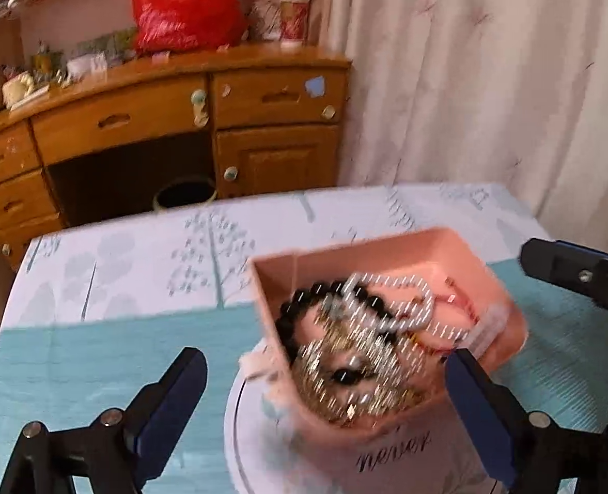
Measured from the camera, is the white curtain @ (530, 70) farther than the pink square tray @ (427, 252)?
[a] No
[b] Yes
[b]
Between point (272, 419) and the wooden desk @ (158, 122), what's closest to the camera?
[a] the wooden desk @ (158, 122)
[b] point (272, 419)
[b]
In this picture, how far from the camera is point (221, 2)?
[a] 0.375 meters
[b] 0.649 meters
[b]
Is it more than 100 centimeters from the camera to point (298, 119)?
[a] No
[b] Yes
[a]
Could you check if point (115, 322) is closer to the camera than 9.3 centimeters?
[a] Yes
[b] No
[b]
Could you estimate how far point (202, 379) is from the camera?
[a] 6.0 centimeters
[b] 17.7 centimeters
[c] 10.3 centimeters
[c]
